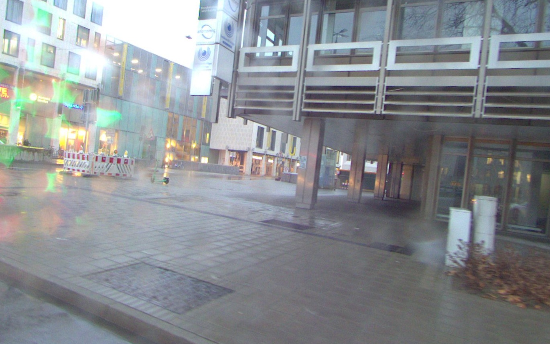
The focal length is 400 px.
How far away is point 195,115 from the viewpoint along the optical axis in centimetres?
7446

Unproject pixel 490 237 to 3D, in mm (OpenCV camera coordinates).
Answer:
(3768, 1103, 7267)

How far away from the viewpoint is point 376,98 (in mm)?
11806

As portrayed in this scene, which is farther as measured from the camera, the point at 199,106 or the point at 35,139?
the point at 199,106

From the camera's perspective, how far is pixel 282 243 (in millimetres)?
7584

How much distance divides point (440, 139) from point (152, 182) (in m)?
13.3

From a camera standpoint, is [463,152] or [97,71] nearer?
[463,152]

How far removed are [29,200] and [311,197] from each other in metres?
8.64

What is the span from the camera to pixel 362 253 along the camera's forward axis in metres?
7.63

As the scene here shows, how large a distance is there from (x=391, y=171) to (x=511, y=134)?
868 inches

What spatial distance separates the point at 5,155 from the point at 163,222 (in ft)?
65.7

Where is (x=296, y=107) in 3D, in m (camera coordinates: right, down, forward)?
(0.66, -1.97, 12.66)

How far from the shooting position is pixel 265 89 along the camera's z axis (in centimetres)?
1436

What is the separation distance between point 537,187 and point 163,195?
1557cm

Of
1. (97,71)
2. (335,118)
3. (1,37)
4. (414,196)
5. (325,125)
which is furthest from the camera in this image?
(97,71)

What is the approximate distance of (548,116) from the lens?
10.1 m

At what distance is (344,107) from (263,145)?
65.4 metres

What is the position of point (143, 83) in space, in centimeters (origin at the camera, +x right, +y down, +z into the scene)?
(-2125, -1370, 6235)

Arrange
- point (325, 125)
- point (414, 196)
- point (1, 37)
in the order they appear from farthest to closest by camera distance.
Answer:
1. point (414, 196)
2. point (325, 125)
3. point (1, 37)

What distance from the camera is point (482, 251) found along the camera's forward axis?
6.34 metres

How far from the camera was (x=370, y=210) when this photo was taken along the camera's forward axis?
1610cm

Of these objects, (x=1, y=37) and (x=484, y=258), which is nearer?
(x=484, y=258)

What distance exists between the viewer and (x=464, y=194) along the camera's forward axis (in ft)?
47.8
